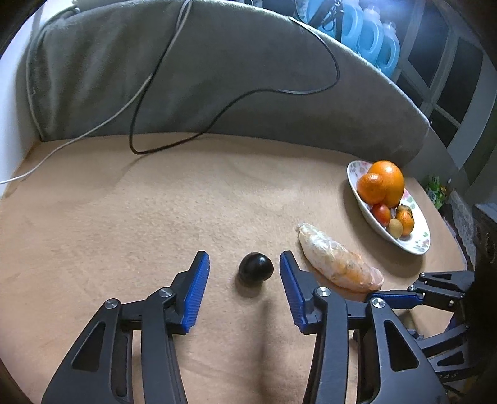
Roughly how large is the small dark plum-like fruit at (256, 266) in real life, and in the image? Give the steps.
Actual size ~ 2.6 cm
Endpoints: (238, 278), (270, 259)
Size in pixels = sqrt((270 - 238)**2 + (278 - 259)**2) = 37 px
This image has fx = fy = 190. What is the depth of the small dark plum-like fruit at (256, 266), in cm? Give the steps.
Depth = focal length * actual size / size in pixels = 190 * 2.6 / 37 = 13.4 cm
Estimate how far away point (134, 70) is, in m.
0.15
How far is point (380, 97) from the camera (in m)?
0.24
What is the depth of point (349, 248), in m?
0.18
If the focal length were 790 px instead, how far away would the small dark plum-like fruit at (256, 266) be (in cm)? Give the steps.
Depth = focal length * actual size / size in pixels = 790 * 2.6 / 37 = 55.5 cm
